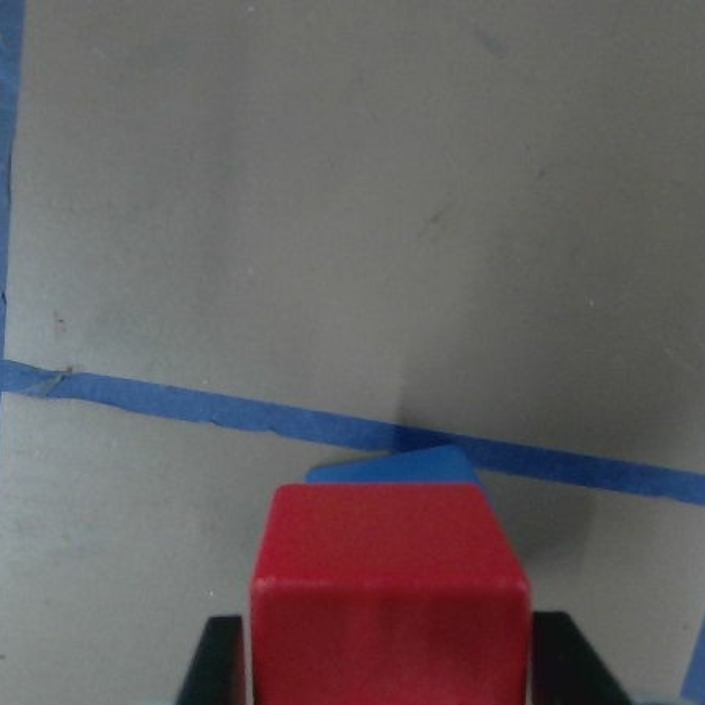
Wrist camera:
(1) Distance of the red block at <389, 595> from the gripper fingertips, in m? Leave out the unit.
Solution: 0.032
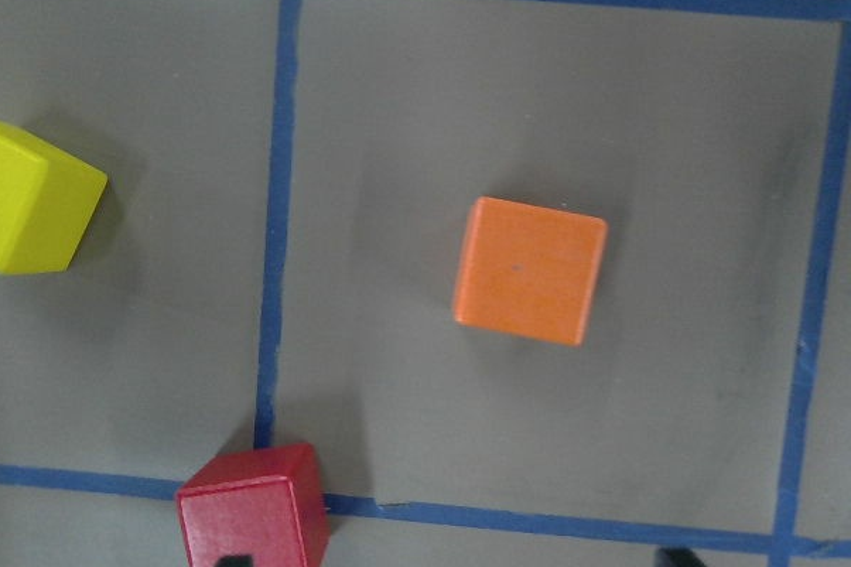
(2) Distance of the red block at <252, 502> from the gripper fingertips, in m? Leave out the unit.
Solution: 0.125
